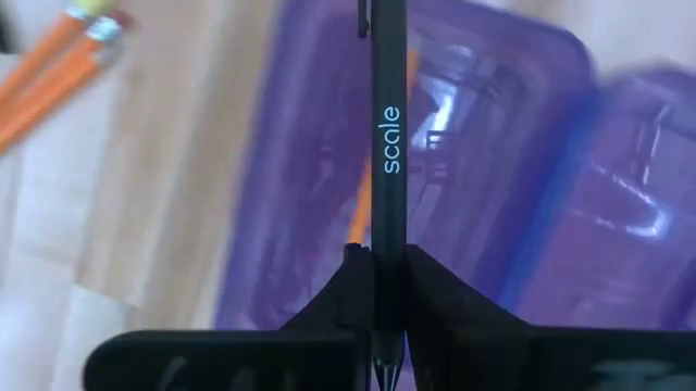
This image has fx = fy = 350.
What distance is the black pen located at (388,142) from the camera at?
about 94mm

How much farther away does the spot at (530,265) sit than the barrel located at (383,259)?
about 116mm

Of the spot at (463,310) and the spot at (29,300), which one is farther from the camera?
the spot at (29,300)

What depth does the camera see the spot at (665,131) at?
about 189mm

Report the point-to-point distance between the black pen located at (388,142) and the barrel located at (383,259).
about 31mm

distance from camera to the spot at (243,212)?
about 209mm

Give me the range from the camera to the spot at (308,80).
about 188mm

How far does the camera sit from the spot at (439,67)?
about 185mm

